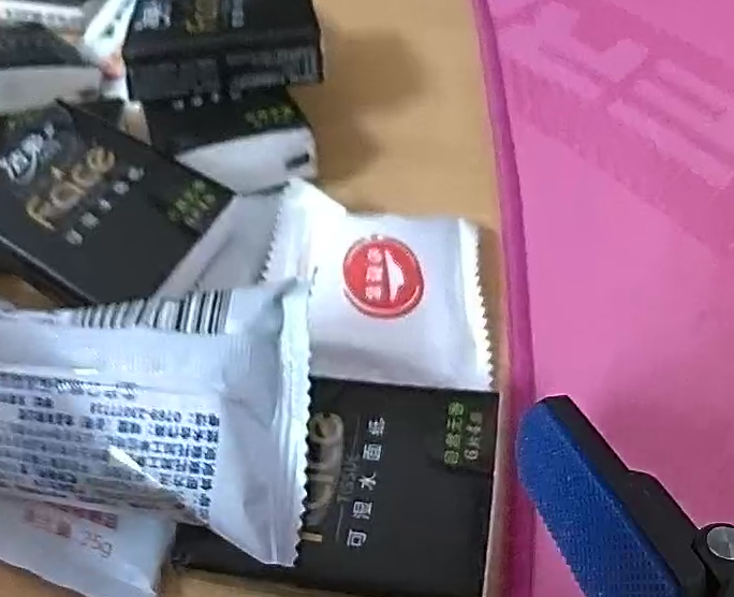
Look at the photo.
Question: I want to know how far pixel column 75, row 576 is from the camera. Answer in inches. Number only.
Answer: 5.1

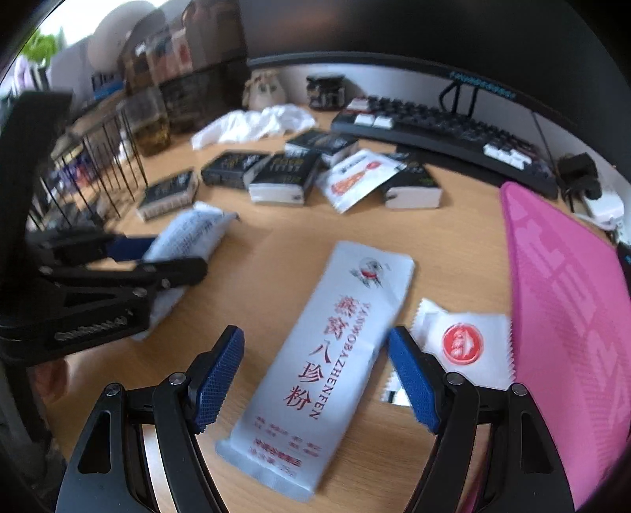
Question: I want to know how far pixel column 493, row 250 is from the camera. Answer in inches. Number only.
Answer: 6.0

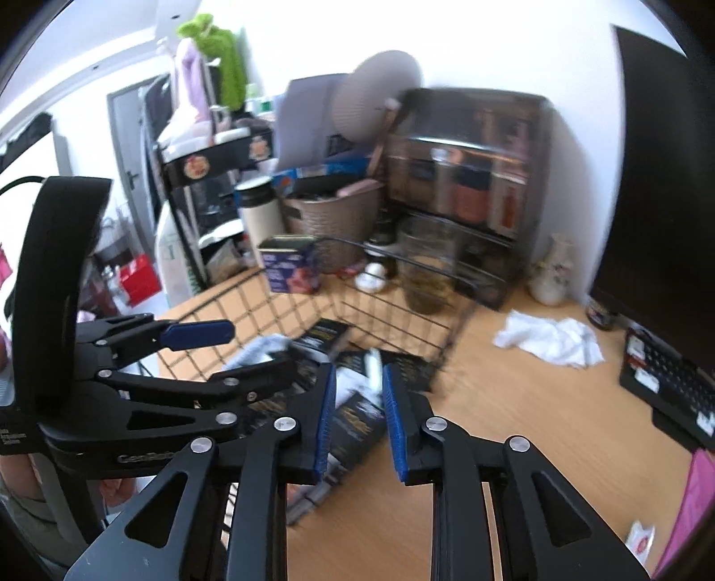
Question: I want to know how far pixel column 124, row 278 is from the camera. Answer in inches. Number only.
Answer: 69.9

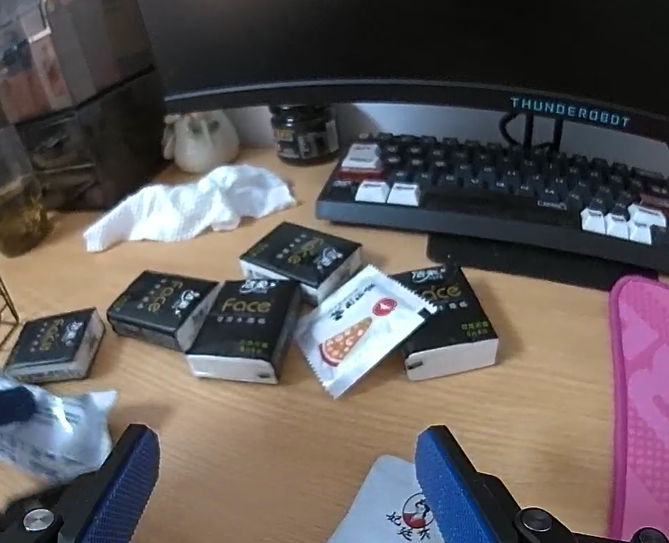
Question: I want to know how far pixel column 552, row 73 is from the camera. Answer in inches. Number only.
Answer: 8.1

